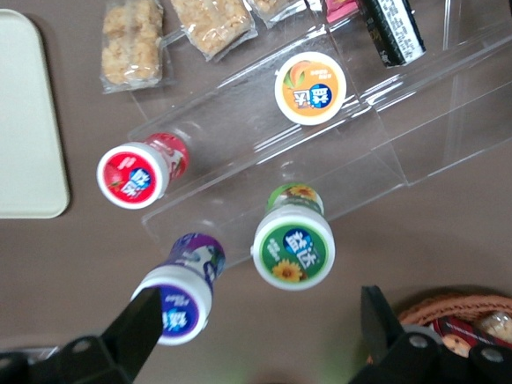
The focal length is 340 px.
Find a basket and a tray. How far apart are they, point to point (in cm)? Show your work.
Basket: pixel (476, 322), depth ~ 45.3 cm
Tray: pixel (31, 119), depth ~ 44.3 cm
Difference across the image ~ 65.2 cm
Depth difference = 45.3 - 44.3 = 1.0 cm
Distance = sqrt(difference across the image**2 + depth difference**2) = sqrt(65.2**2 + 1.0**2) = 65.2 cm
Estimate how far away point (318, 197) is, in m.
0.29
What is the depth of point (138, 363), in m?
0.12
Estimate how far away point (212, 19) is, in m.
0.36
